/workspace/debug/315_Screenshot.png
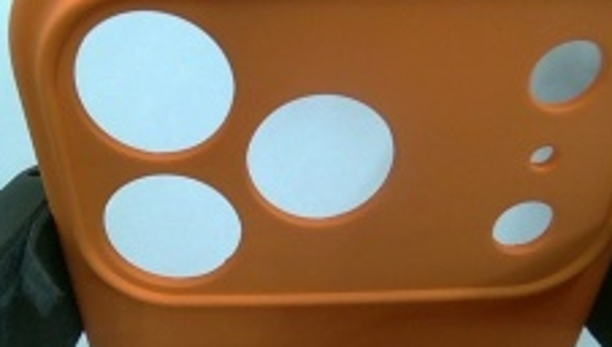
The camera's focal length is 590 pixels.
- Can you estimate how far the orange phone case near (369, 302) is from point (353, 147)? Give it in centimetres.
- Roughly 23.7 cm.
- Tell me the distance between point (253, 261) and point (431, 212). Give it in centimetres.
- Estimated: 2.4 cm.
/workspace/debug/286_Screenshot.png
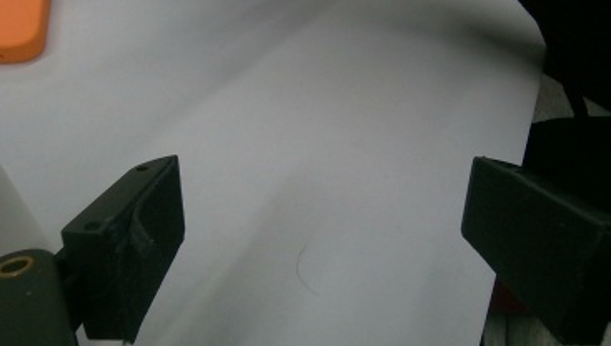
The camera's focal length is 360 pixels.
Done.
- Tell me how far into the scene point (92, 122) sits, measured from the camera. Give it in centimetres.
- Roughly 17.2 cm.
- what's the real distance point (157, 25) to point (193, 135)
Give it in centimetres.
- I get 9.0 cm.
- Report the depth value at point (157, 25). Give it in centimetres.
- Approximately 22.1 cm.
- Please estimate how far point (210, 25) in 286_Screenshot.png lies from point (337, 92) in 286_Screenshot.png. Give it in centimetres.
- 9.4 cm
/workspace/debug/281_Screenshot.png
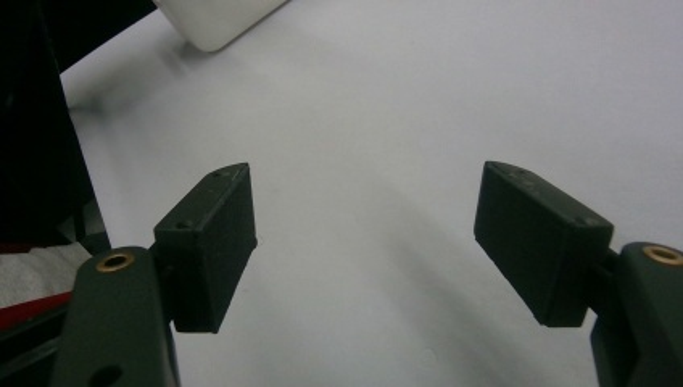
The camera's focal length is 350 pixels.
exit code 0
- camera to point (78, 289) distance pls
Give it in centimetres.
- It's 6.2 cm away.
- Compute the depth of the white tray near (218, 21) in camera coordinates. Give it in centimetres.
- The white tray near (218, 21) sits about 32.6 cm away.
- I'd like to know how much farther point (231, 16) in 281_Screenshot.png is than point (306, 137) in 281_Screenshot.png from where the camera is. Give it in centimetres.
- Looks like 10.0 cm.
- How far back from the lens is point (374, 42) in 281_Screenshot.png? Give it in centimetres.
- Maybe 26.8 cm.
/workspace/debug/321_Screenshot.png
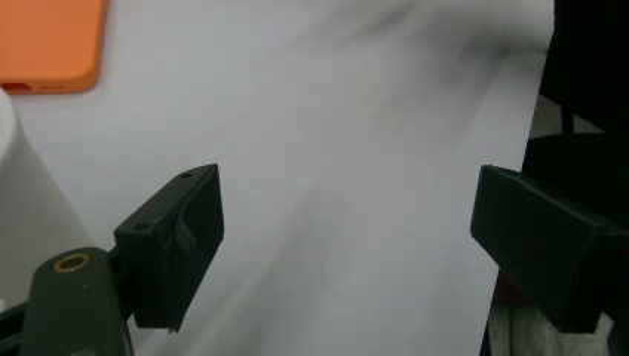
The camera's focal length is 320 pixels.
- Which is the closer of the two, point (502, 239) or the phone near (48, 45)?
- Point (502, 239), I think.
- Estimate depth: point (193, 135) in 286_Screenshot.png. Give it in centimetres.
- The depth is 18.3 cm.
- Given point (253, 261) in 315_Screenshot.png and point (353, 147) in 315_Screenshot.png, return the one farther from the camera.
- The more distant is point (353, 147) in 315_Screenshot.png.
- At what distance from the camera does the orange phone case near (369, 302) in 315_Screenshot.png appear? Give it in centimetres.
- Looks like 8.3 cm.
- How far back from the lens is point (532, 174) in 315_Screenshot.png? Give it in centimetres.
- 7.4 cm, roughly.
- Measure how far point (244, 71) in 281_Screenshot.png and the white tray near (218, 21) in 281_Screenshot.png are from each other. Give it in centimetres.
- I get 6.1 cm.
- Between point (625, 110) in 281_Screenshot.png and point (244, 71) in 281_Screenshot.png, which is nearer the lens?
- That would be point (625, 110) in 281_Screenshot.png.
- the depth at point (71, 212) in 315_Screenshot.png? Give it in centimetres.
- Approximately 7.4 cm.
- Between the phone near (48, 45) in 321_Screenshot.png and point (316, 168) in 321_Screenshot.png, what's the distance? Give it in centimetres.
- About 17.8 cm, straight-line.
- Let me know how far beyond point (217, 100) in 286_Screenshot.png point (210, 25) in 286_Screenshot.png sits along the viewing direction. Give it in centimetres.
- Point (210, 25) in 286_Screenshot.png is 3.4 cm farther back.
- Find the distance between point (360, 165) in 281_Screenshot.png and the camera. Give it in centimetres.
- Roughly 20.0 cm from the viewpoint.
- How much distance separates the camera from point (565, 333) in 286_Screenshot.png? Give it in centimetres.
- I'd estimate 7.2 cm.
